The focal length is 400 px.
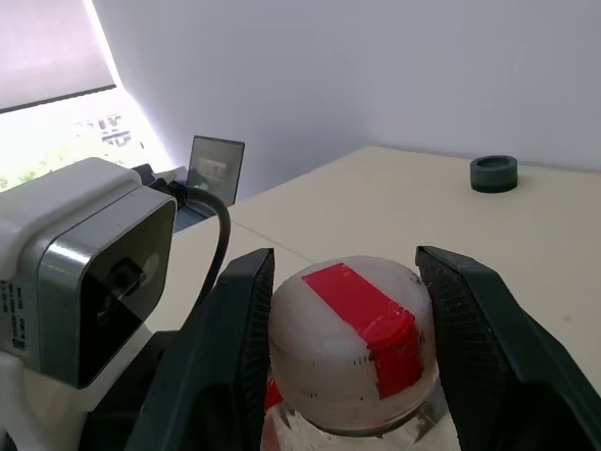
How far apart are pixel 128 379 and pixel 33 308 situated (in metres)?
0.05

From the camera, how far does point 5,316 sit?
0.281ft

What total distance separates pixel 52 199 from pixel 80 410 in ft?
0.20

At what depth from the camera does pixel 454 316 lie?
0.253ft

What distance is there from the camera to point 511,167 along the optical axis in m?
0.51

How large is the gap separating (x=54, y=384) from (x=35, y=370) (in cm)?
1.0

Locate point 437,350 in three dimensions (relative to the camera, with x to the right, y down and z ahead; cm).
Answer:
(3.0, 2.8, 8.7)

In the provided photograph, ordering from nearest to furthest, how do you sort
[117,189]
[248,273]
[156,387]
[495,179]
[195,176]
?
[156,387] → [248,273] → [117,189] → [495,179] → [195,176]

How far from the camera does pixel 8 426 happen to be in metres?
0.10

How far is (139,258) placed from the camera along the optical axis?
0.11m

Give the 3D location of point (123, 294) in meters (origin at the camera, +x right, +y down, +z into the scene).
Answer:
(-0.046, 0.018, 0.105)

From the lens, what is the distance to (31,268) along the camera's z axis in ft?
0.27

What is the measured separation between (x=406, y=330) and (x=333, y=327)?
0.047 ft

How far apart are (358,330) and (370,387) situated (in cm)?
1.1

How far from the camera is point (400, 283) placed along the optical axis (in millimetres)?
91

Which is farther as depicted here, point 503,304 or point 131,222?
point 131,222

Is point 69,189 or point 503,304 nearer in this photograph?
point 503,304

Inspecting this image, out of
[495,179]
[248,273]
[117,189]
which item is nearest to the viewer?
[248,273]

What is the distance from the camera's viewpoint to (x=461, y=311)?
0.242 ft

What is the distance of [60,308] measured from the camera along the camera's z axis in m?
0.09

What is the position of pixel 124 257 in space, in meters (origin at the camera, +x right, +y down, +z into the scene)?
(-0.043, 0.008, 0.098)

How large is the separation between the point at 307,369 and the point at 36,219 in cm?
6.5

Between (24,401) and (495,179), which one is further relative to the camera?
(495,179)
